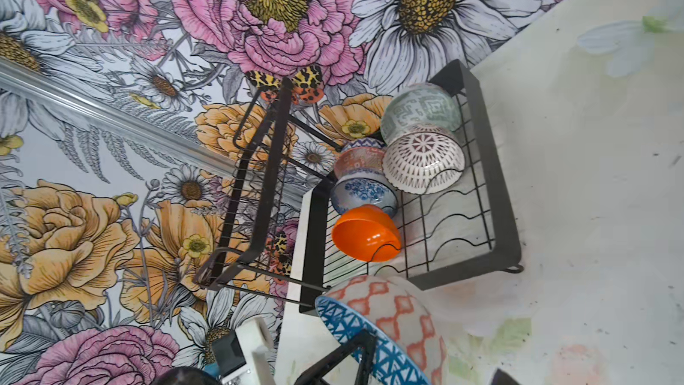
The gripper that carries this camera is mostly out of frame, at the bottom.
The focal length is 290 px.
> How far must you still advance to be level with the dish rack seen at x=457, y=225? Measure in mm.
282 millimeters.
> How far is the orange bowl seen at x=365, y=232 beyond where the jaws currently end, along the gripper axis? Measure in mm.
357 millimeters.
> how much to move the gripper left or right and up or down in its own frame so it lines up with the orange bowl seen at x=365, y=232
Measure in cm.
Right: 3.0 centimeters; down: 14.3 centimeters.
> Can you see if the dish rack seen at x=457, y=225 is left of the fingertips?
Nope.
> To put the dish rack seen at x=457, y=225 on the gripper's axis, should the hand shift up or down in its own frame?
Down.
